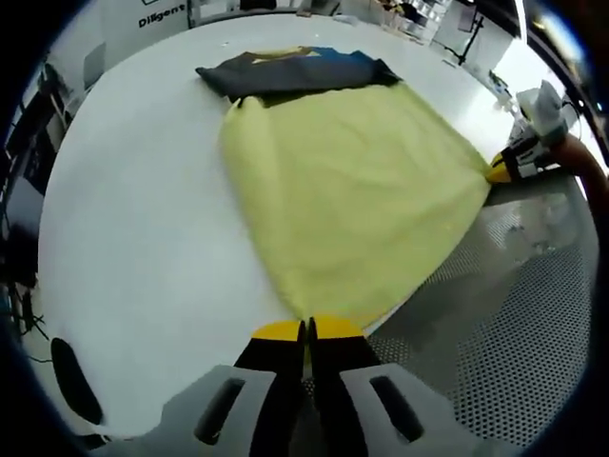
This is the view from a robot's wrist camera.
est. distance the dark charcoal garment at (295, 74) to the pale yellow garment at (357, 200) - 211 mm
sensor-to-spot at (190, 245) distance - 129 mm
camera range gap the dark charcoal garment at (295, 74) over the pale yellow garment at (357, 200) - 63 mm
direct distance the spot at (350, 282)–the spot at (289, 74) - 272 mm
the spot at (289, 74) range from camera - 222 mm
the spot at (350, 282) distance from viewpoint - 134 mm
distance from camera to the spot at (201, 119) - 179 mm
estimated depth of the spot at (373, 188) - 169 mm
